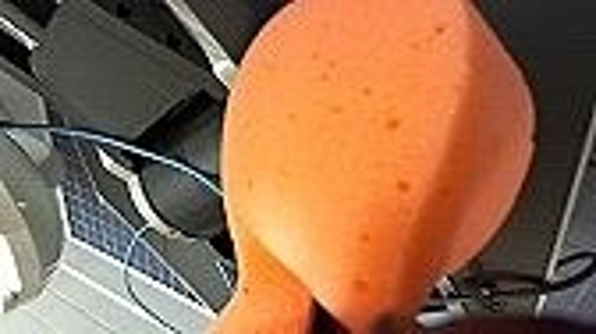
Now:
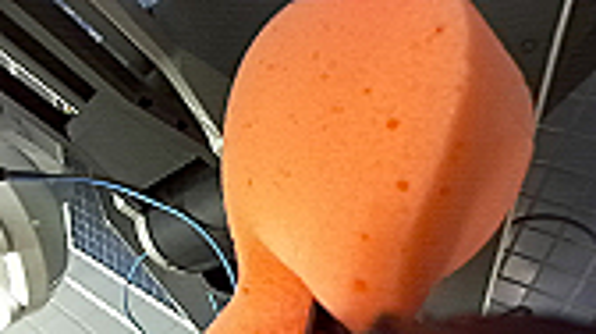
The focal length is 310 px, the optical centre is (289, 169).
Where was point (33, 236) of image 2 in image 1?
[20, 218]
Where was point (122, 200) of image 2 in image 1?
[110, 158]
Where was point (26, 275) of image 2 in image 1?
[16, 260]
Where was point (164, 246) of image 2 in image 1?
[165, 210]
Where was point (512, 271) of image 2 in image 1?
hidden
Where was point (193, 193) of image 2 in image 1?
[195, 138]
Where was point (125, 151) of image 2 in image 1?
[108, 89]
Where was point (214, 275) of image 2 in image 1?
[222, 243]
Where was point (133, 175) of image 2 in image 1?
[119, 122]
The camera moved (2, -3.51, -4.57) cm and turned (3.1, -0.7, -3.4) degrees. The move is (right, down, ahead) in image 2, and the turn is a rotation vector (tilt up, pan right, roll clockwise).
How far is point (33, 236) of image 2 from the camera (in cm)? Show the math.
In image 1: (20, 218)
Lens distortion: small
With the camera's turn undone = (20, 218) rotated by (-3.1, 0.7, 3.4) degrees = (21, 219)
Disparity in y = 219 - 236 = -17 px
Pixels from centre = 219 - 169 = 50 px
Depth = (focal length × move down - pixels from centre × move ahead) / disparity = (310 × (-3.51) - 50 × (-4.57)) / (-17) = (-1088.1 - (-228.5)) / (-17) = -859.6 / (-17) = 50.6 cm
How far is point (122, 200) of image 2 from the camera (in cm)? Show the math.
In image 1: (110, 158)
Lens distortion: small
With the camera's turn undone = (110, 158) rotated by (-3.1, 0.7, 3.4) degrees = (116, 164)
Disparity in y = 164 - 200 = -36 px
Pixels from centre = 164 - 169 = -5 px
Depth = (focal length × move down - pixels from centre × move ahead) / disparity = (310 × (-3.51) - (-5) × (-4.57)) / (-36) = (-1088.1 - 22.85) / (-36) = -1110.95 / (-36) = 30.9 cm
